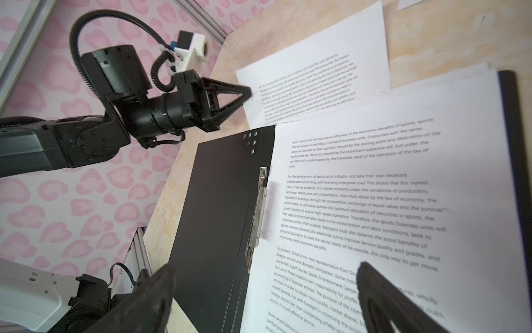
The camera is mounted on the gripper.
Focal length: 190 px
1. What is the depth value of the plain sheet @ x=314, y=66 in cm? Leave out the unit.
26.2
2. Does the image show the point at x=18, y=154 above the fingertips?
yes
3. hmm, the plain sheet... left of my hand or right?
right
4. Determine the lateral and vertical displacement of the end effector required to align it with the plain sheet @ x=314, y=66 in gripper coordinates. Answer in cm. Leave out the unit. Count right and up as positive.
[7.3, 8.8]
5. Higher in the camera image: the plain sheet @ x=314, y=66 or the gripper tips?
the plain sheet @ x=314, y=66
